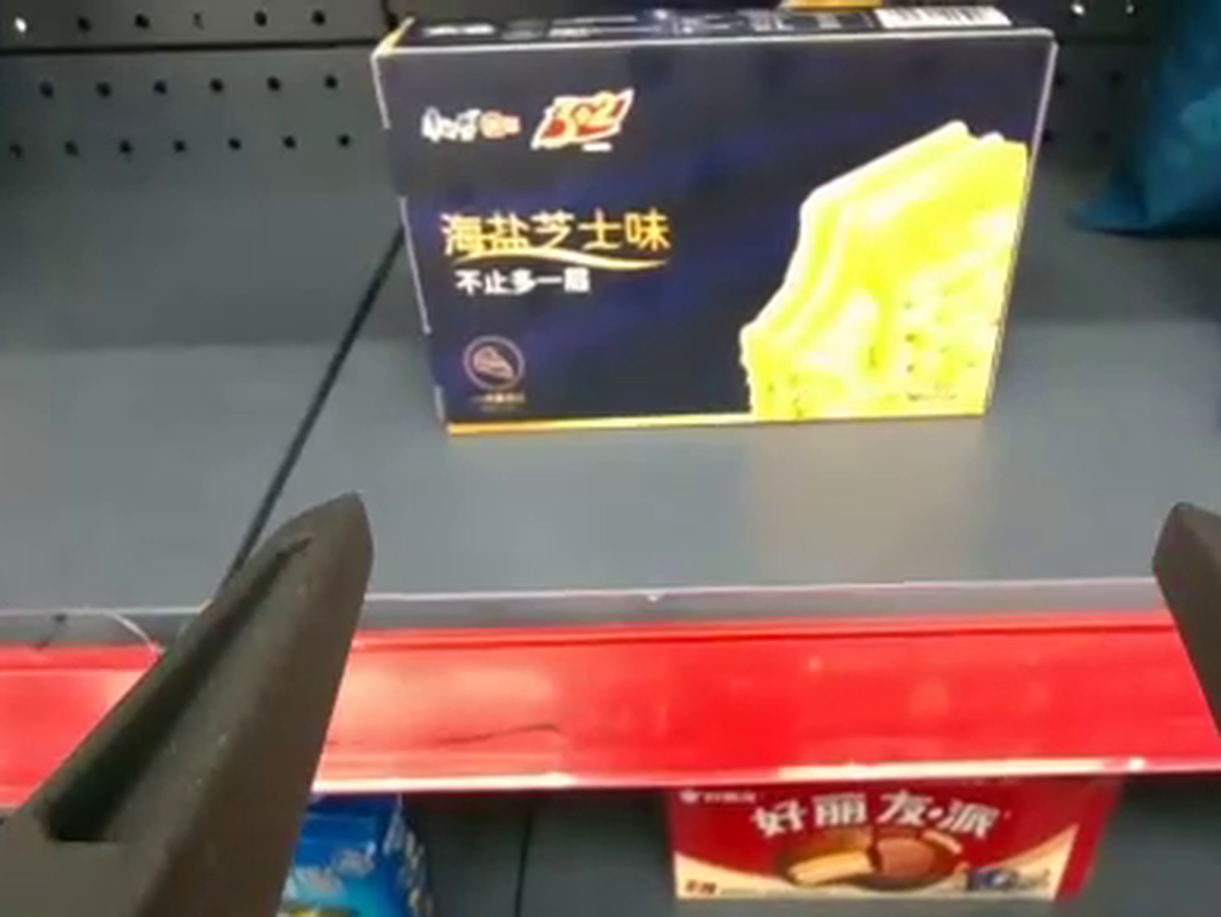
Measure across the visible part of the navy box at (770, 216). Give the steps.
Real span ≈ 17.8 cm
Edges: (404, 228), (1026, 208)
Span in the image = sqrt((1026 - 404)^2 + (228 - 208)^2) = 622 px
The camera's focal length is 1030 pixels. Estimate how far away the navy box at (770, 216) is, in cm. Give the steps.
Depth = focal length * real span / span in the image = 1030 * 17.8 / 622 = 29.5 cm
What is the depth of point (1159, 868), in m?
0.65
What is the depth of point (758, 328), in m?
0.32
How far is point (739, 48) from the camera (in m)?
0.27
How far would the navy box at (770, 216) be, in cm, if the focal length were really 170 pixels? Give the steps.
Depth = focal length * real span / span in the image = 170 * 17.8 / 622 = 4.9 cm
